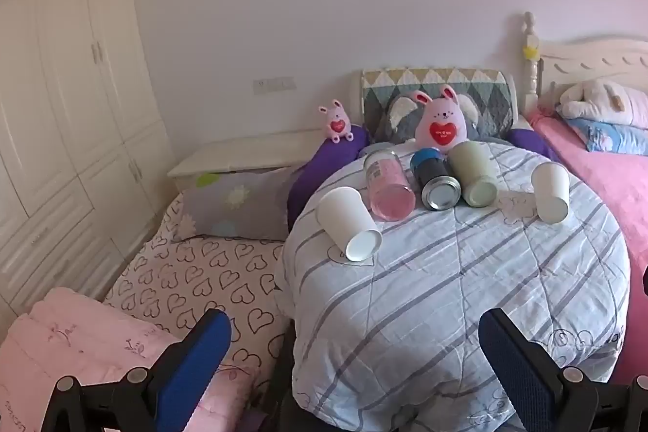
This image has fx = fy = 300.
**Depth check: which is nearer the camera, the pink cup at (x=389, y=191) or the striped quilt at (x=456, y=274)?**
striped quilt

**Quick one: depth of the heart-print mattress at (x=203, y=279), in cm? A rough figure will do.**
103

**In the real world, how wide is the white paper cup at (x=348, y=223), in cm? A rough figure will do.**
6

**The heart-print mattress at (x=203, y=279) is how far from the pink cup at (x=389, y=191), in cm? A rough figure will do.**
90

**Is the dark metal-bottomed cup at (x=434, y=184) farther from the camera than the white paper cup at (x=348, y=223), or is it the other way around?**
dark metal-bottomed cup

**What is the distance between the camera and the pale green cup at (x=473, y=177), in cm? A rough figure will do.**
44

